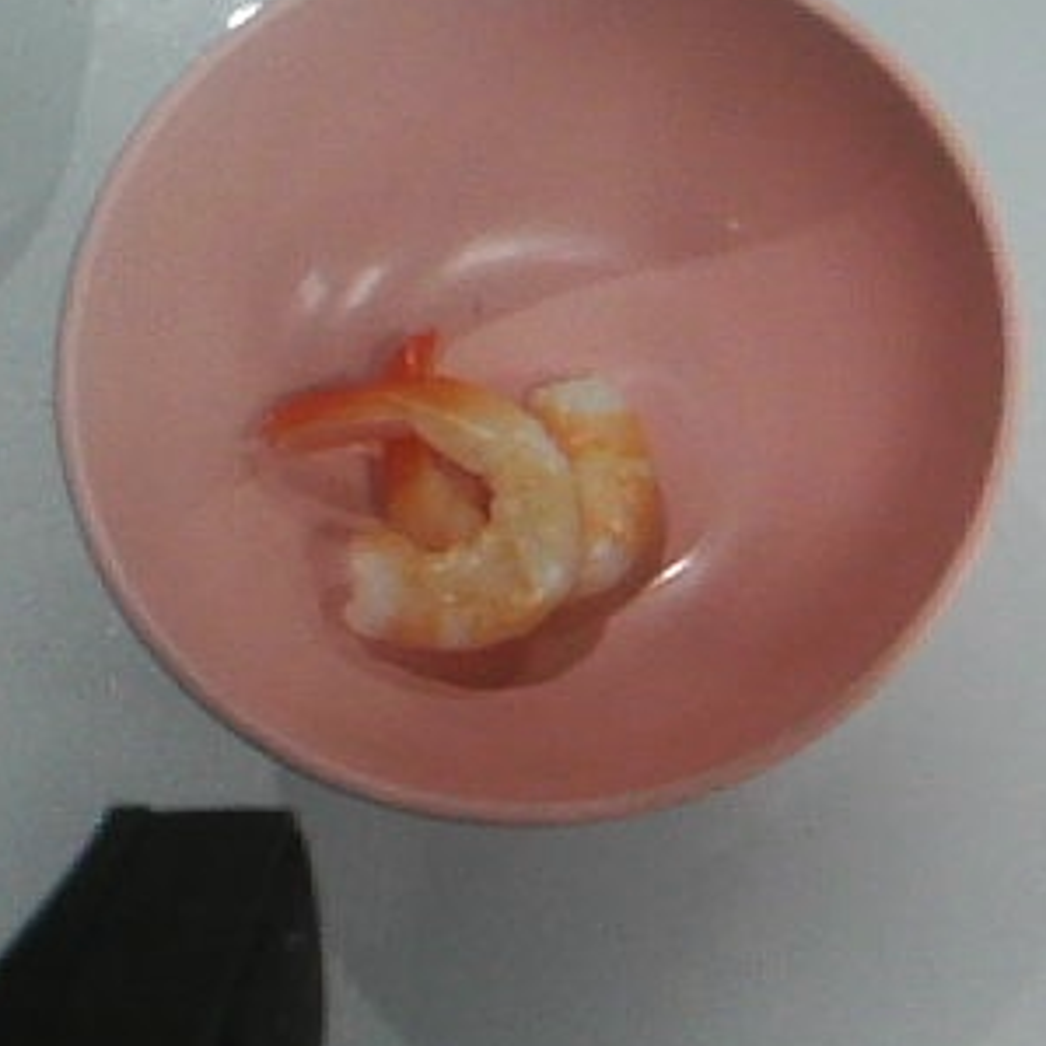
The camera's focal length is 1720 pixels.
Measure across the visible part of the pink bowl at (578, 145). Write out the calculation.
Real size ≈ 13.5 cm
Edges: (61, 372), (1009, 372)
Size in pixels = 1009 − 61 = 948 px
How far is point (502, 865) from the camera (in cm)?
28.3
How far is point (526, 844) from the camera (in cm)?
28.4
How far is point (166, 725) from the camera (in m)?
0.289
